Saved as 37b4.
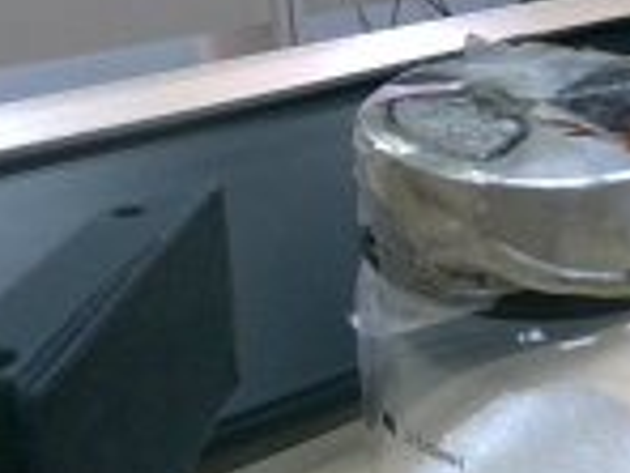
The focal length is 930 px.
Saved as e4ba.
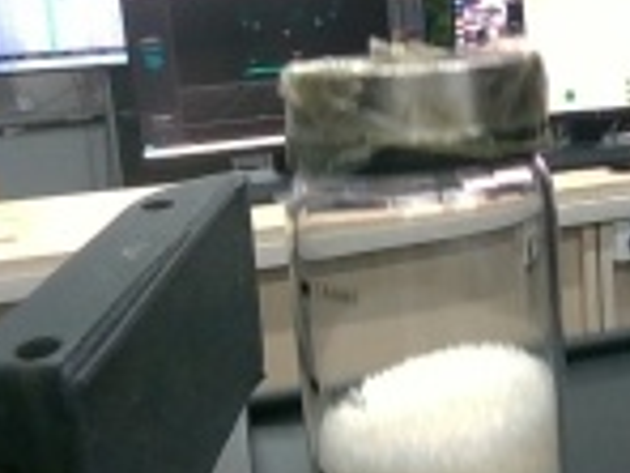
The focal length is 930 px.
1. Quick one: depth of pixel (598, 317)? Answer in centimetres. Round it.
152 centimetres.
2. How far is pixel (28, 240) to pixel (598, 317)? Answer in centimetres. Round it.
91 centimetres.
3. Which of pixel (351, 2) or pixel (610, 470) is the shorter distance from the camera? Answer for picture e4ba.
Pixel (610, 470).
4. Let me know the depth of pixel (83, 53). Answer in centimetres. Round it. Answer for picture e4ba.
417 centimetres.
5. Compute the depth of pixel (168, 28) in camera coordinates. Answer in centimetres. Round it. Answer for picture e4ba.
174 centimetres.
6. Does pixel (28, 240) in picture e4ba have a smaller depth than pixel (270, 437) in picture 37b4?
No.
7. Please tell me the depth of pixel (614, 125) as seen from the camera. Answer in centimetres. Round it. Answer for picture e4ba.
181 centimetres.
